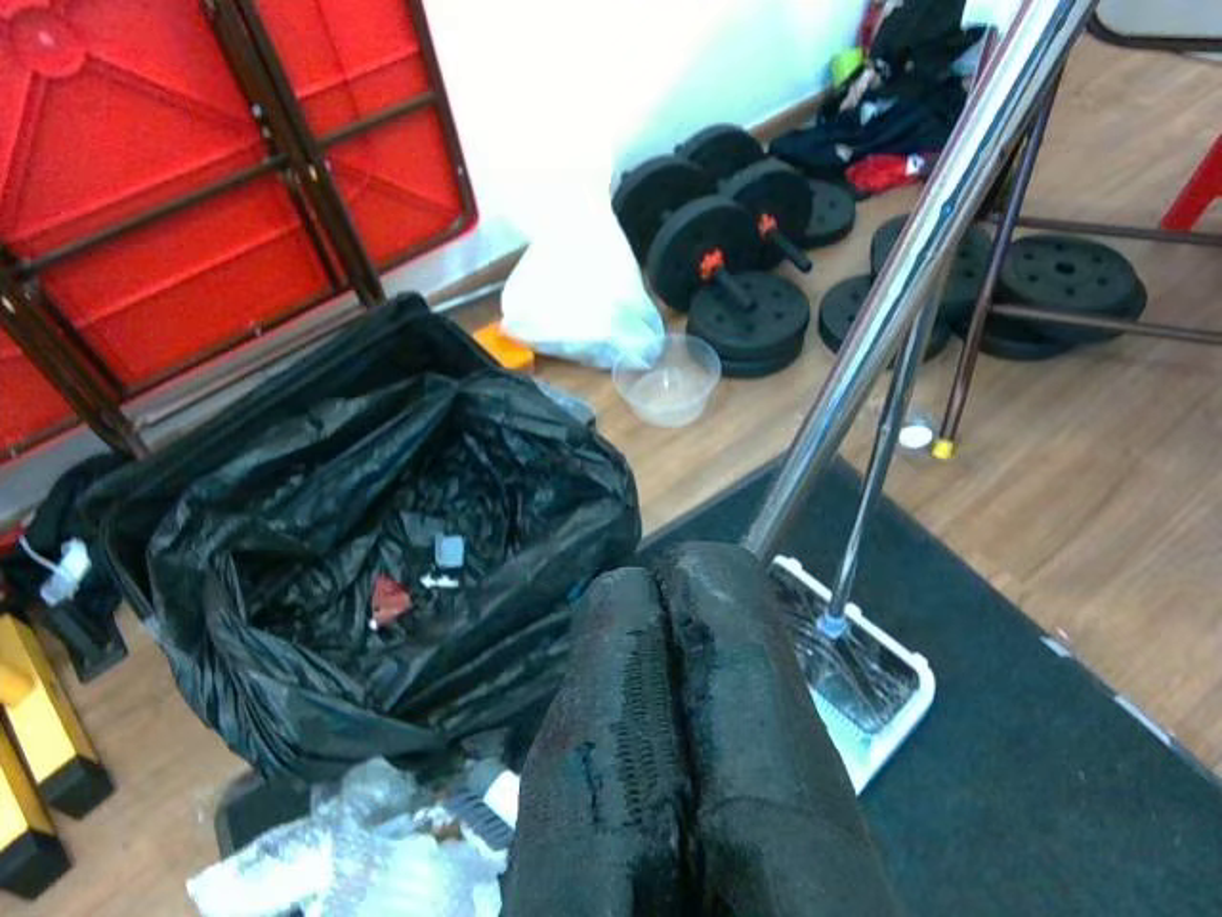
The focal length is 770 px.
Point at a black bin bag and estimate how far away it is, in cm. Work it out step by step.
Location: (252, 539)
Edges: (178, 683), (587, 429)
Size in the image = √((587 − 178)² + (683 − 429)²) = 481 px
Physical size ≈ 46.1 cm
Depth = focal length × physical size ÷ size in the image = 770 × 46.1 ÷ 481 = 73.8 cm
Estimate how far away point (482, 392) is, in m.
0.863
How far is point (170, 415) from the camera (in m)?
1.023
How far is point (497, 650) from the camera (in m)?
0.782
